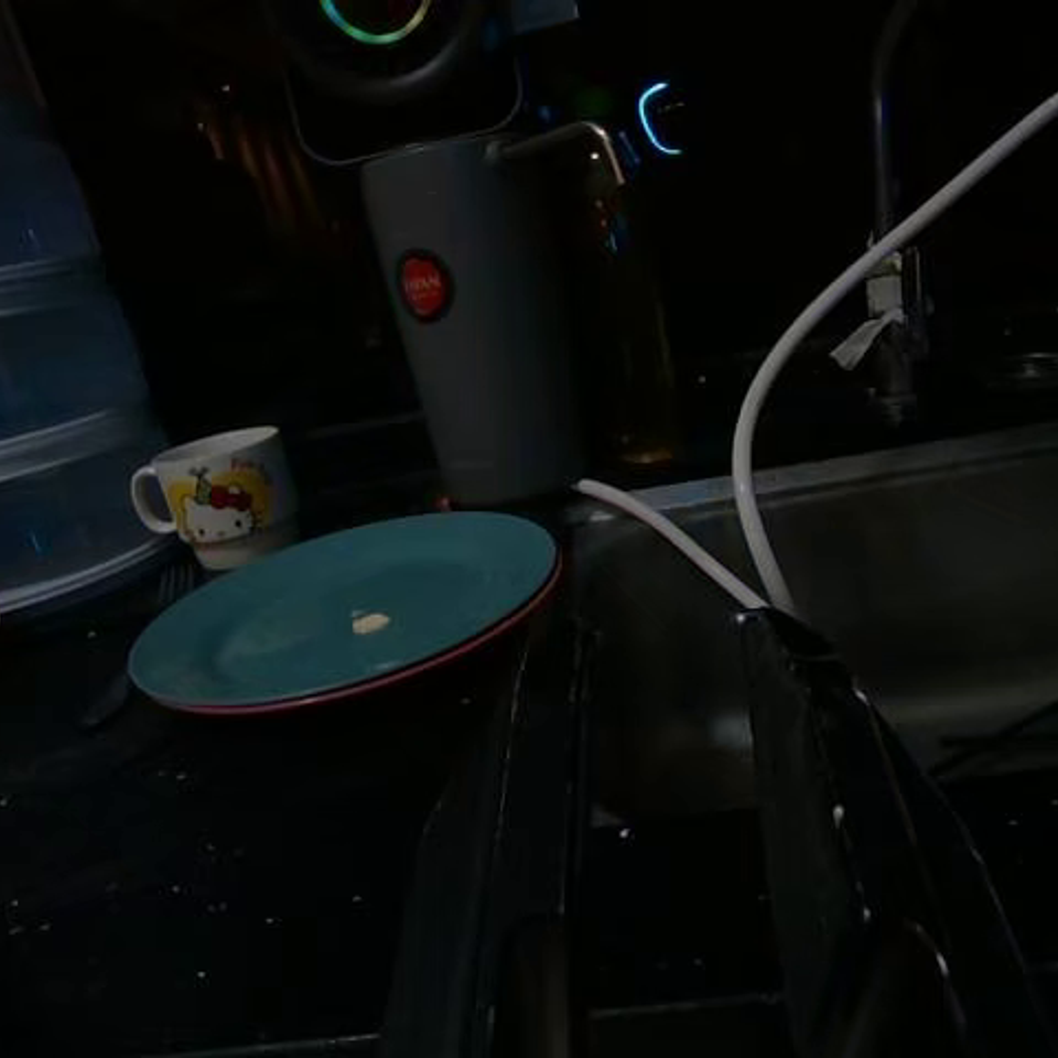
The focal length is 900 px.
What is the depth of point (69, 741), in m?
0.422
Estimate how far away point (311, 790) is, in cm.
34.5
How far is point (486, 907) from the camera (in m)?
0.064
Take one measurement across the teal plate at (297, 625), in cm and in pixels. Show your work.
True span ≈ 21.6 cm
Endpoints: (128, 676), (557, 547)
Span in the image = sqrt((557 - 128)^2 + (676 - 547)^2) = 448 px
